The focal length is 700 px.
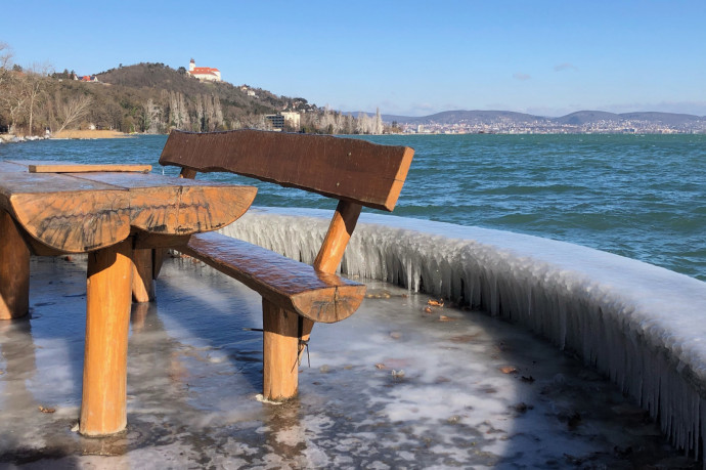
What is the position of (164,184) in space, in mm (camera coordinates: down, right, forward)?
(-157, -592, 2188)

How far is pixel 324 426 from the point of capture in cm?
254

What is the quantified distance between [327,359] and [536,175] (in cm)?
3001

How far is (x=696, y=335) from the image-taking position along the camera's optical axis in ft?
7.18

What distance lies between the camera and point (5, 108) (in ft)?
253

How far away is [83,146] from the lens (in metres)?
77.9

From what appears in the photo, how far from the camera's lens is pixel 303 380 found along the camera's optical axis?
10.0 feet

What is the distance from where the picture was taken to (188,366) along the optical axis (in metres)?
3.26

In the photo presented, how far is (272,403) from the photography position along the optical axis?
2.76 meters

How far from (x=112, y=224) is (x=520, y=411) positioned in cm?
166

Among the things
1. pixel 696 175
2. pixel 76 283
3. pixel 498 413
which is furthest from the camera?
pixel 696 175

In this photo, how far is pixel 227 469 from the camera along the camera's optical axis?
7.21 ft

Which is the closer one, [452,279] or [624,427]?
[624,427]

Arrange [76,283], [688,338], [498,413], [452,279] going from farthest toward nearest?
[76,283] > [452,279] > [498,413] > [688,338]

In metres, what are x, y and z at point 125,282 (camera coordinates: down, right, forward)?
(0.16, -0.79, 2.42)

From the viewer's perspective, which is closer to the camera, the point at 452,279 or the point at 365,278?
the point at 452,279

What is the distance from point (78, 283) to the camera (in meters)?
5.13

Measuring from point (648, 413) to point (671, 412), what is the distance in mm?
279

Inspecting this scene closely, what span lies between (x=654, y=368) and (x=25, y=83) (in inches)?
3461

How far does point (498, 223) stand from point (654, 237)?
13.2 ft

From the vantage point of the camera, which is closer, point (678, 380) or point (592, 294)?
point (678, 380)

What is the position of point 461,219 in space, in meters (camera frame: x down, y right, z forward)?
(-0.42, 3.01, 19.30)

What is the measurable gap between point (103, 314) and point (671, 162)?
41.6 meters
